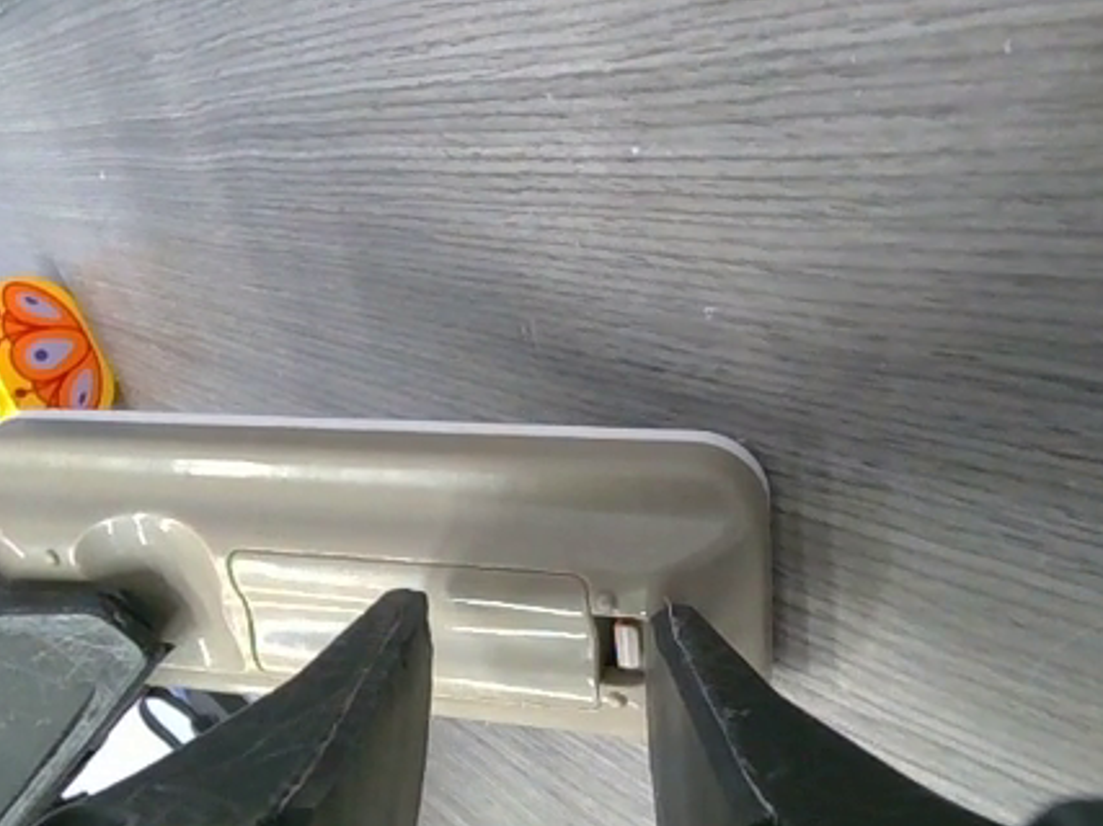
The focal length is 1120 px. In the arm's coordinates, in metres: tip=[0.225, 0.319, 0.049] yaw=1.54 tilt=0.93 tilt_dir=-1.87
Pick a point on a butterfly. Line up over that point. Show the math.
Butterfly: pixel (40, 352)
Spot straight below the gripper: (567, 606)
Gap right in the image ≈ -0.321 m
Gap up in the image ≈ -0.113 m (measured parallel to the ground, though from here the point appears above the landing spot)
Image right, in the arm's axes = (cos(yaw), sin(yaw)) = (cos(1.54), sin(1.54)) = (0.031, 1.000)
Image up, in the arm's axes = (-sin(yaw), cos(yaw)) = (-1.000, 0.031)
Move = gap right * image right + gap up * image up = -0.321 * (0.031, 1.000) + (-0.113) * (-1.000, 0.031) = (0.103, -0.325) m
Target = tip + move = (0.225, 0.319) + (0.103, -0.325) = (0.328, -0.006) m
Distance to move = sqrt(0.103^2 + (-0.325)^2) = 0.341 m
Already lined up (within 0.02 m)? 0.341 >= 0.02, so no
